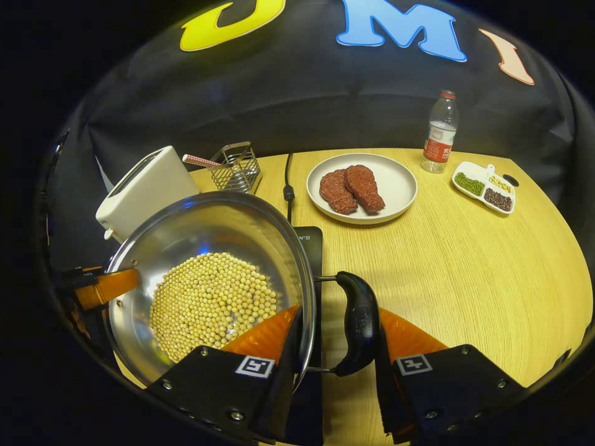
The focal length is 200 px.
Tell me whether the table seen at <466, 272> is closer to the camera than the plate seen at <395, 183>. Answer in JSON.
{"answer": true}
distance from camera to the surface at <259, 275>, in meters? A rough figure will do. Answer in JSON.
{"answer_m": 0.20}
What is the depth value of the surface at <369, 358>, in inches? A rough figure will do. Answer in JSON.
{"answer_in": 3}
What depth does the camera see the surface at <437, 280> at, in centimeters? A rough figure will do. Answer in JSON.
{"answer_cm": 22}
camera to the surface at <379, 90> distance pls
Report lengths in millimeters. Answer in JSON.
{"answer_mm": 353}
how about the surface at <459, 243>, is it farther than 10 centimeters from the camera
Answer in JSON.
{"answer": true}
